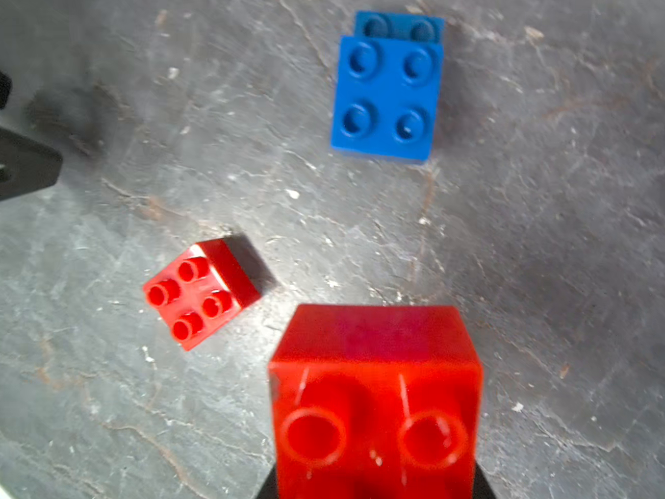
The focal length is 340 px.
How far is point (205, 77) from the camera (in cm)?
14.7
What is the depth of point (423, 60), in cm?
10.1
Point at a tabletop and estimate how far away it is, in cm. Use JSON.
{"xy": [631, 225], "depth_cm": 13.9}
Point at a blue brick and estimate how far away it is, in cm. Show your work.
Location: (385, 97)
Edge pixels: (336, 79), (439, 90)
Size in pixels = sqrt((439 - 336)^2 + (90 - 79)^2) = 104 px
True size: about 3.1 cm
Depth = focal length * true size / size in pixels = 340 * 3.1 / 104 = 10.1 cm
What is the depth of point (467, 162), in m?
0.14
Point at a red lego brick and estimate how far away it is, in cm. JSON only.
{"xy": [373, 384], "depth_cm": 5.7}
